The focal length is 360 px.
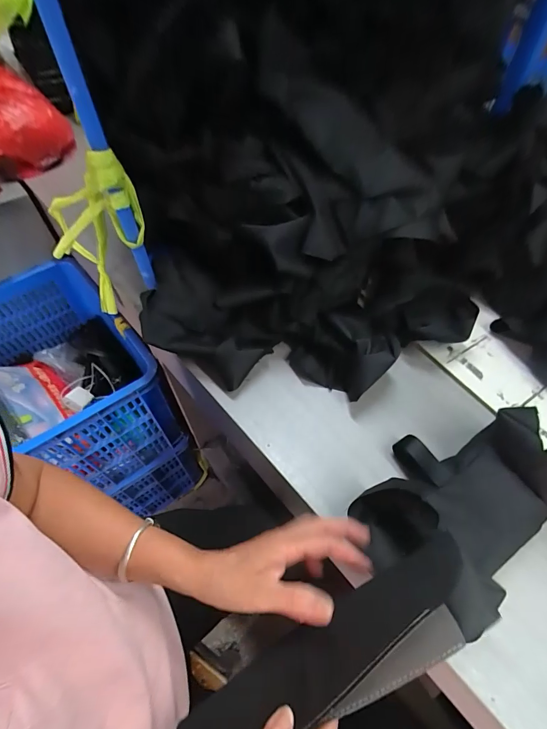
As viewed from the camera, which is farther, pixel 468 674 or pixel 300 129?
pixel 300 129

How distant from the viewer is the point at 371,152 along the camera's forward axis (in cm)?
49.7

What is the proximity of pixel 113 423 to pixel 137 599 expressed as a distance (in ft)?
1.433

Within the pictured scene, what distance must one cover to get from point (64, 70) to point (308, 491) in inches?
19.48

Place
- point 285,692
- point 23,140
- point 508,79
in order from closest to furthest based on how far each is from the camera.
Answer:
point 285,692 < point 508,79 < point 23,140

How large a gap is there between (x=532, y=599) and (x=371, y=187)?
0.522m

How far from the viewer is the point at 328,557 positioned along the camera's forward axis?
28.6cm

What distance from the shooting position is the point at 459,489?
37.1 centimetres

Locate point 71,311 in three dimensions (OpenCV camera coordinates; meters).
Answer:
(-0.494, -0.106, 0.954)

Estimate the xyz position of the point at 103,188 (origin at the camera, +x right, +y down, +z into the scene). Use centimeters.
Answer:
(-19.5, -19.1, 47.7)

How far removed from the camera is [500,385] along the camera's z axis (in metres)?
0.507

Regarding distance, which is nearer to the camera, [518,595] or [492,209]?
[518,595]

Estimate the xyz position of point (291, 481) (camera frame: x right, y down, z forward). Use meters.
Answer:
(0.024, 0.156, 0.432)

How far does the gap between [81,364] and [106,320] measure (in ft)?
0.473

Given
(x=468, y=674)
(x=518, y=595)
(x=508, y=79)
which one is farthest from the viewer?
(x=508, y=79)

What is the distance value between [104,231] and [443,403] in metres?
0.545

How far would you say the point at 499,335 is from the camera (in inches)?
22.16

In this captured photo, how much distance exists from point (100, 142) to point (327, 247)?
274mm

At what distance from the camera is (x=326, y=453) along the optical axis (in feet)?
1.490

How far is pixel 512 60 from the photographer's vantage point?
59.2 centimetres

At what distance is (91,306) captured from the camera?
96.2cm

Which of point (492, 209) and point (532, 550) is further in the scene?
point (492, 209)

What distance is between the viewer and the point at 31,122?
781mm
